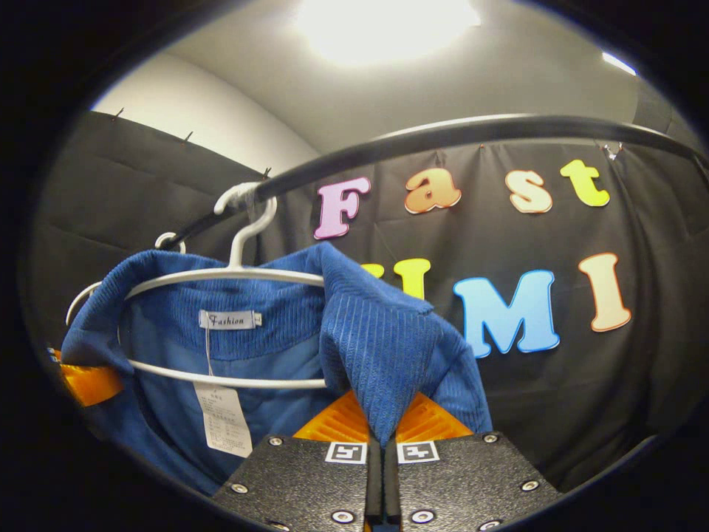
Which one is deeper in the image, the spot at (431, 276) or the spot at (422, 333)? -> the spot at (431, 276)
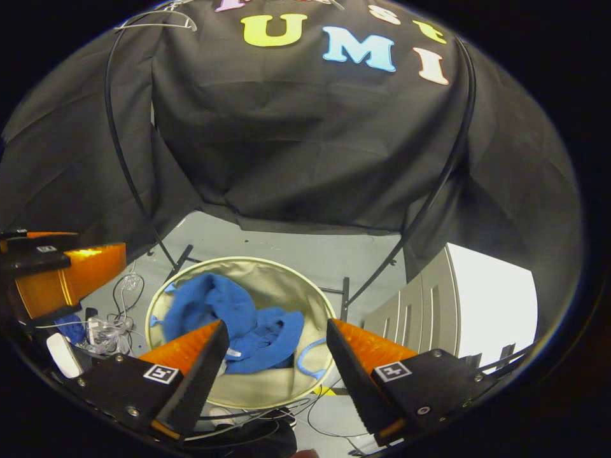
Which one is deeper in the image, the spot at (194, 247) or the spot at (413, 261)? -> the spot at (413, 261)
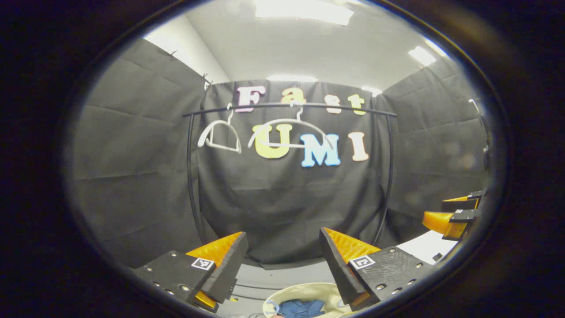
Which one is deeper in the image, the spot at (305, 104) or the spot at (208, 83)? -> the spot at (208, 83)
